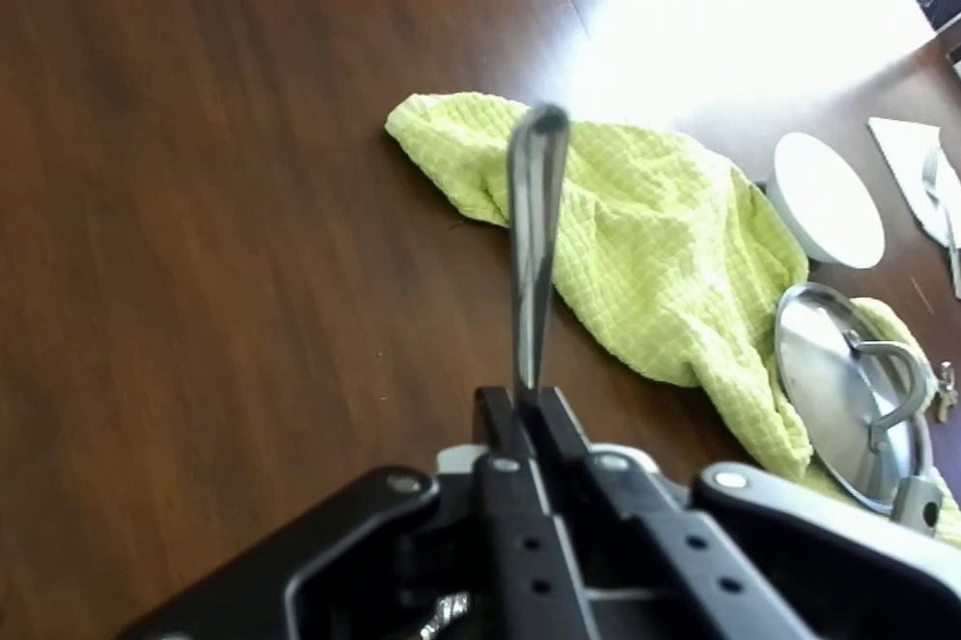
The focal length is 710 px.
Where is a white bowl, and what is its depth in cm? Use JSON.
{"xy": [814, 189], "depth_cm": 66.0}
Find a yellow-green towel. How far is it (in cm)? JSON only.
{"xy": [681, 259], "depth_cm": 50.0}
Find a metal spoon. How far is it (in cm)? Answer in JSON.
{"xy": [538, 136], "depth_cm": 14.9}
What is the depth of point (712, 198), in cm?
54.7
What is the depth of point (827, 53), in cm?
84.3
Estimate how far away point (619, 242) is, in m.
0.508
